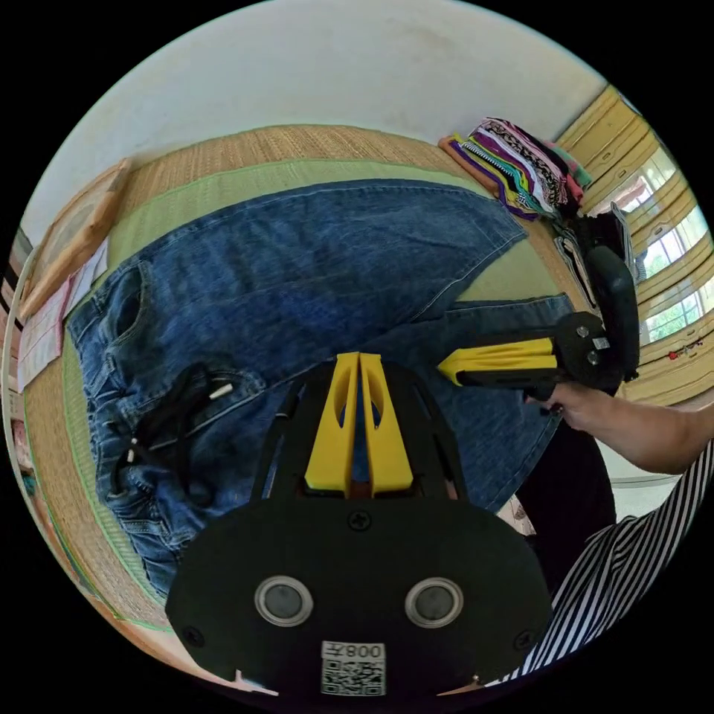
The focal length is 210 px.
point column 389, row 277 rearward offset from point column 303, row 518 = 25.8 cm.
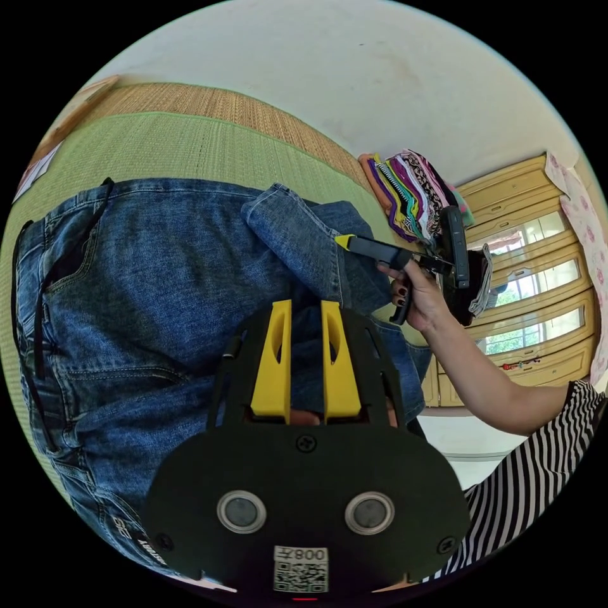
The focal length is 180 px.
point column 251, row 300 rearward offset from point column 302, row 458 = 18.7 cm.
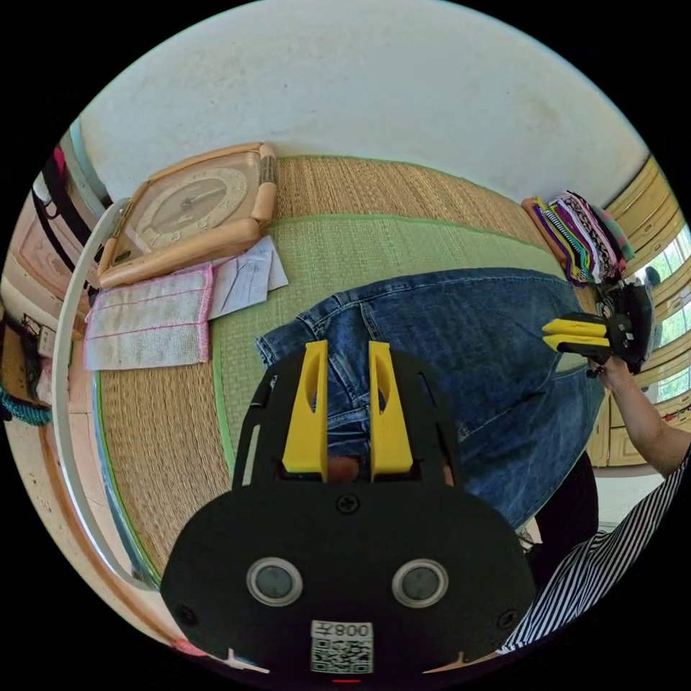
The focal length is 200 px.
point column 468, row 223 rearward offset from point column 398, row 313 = 16.7 cm.
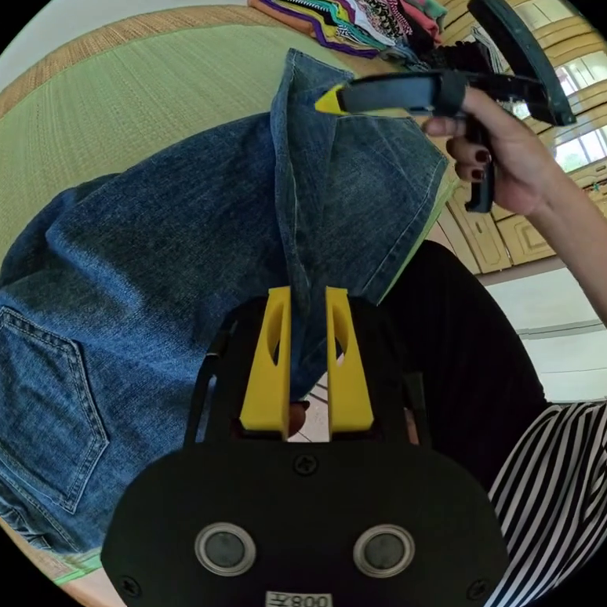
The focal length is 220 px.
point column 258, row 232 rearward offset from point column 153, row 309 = 6.6 cm.
